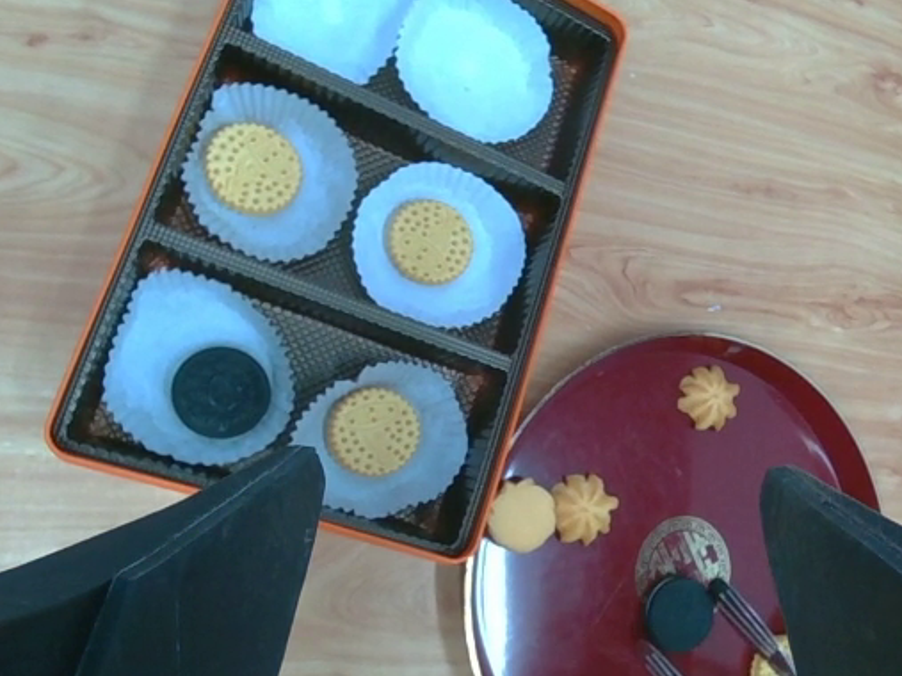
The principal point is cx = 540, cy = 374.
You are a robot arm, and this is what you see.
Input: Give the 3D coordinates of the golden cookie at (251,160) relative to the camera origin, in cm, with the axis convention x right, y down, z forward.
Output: (-14.8, -10.9, 39.2)
